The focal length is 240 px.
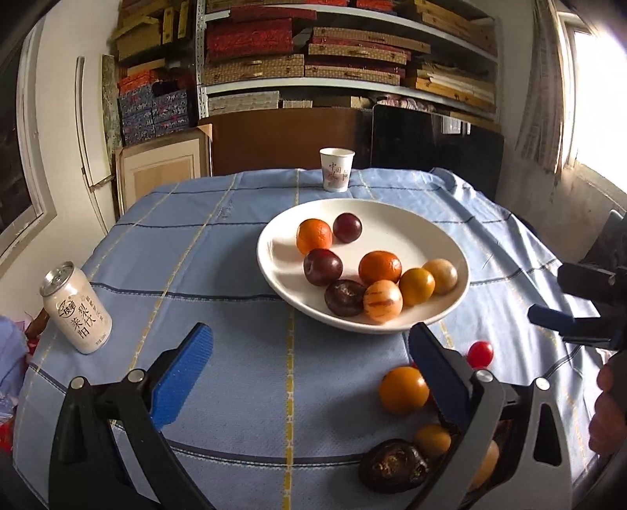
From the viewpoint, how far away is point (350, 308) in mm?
211

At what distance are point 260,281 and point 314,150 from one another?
3.639ft

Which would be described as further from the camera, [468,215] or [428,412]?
[468,215]

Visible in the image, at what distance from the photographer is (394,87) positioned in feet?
3.434

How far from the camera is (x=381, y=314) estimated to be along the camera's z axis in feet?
0.642

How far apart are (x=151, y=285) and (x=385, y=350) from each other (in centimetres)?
28.4

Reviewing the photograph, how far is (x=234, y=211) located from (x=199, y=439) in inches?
14.65

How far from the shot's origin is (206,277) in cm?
27.8

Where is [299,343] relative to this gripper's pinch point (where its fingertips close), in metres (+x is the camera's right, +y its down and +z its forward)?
(-0.010, 0.042, 0.079)

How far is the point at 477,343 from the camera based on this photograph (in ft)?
0.582

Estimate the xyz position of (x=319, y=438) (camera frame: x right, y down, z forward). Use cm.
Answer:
(0.7, 13.1, 14.0)

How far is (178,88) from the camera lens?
3.443 ft

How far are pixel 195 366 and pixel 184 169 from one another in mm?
1303

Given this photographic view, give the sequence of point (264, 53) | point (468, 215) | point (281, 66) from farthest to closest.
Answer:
point (281, 66) → point (264, 53) → point (468, 215)

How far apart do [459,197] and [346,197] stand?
0.291 m

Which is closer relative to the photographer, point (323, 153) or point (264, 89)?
point (323, 153)

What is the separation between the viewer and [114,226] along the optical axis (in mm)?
361

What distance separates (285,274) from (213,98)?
1.279m

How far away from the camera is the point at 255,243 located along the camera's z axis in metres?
0.336

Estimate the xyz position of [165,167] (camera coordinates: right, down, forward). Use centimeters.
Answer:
(-78.7, -49.5, 108.1)

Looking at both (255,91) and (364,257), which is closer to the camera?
(364,257)

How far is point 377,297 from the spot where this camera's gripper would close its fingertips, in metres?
0.088

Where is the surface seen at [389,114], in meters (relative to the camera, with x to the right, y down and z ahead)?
(0.409, -0.745, 1.040)

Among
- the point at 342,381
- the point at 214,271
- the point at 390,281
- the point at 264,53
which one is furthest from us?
the point at 264,53

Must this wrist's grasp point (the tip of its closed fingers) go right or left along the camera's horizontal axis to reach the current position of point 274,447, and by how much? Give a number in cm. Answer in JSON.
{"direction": "left", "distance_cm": 2.5}

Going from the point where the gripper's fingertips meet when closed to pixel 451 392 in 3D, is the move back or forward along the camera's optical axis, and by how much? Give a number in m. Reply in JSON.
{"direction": "back", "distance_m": 0.067}

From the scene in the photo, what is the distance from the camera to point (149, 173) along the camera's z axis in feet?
3.523
